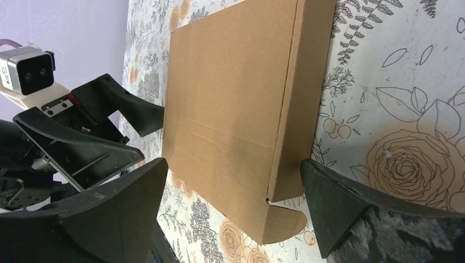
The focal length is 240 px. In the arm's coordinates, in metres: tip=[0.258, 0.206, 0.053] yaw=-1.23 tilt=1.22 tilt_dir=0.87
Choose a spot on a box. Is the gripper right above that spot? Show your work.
Box: pixel (231, 110)
Spot straight below the gripper: (260, 162)
Gap right in the image ≈ -0.033 m
Gap up in the image ≈ 0.040 m
Image right, in the arm's axes = (cos(yaw), sin(yaw)) = (cos(-1.23), sin(-1.23)) = (0.334, -0.942)
Image up, in the arm's axes = (-sin(yaw), cos(yaw)) = (0.942, 0.334)
Move = gap right · image right + gap up · image up = -0.033 · (0.334, -0.942) + 0.040 · (0.942, 0.334) = (0.027, 0.044) m
Goal = tip + move = (0.258, 0.206) + (0.027, 0.044) = (0.285, 0.250) m
Distance to move = √(0.027² + 0.044²) = 0.052 m
Lined up (within 0.02 m)? 0.052 ≥ 0.02, so no
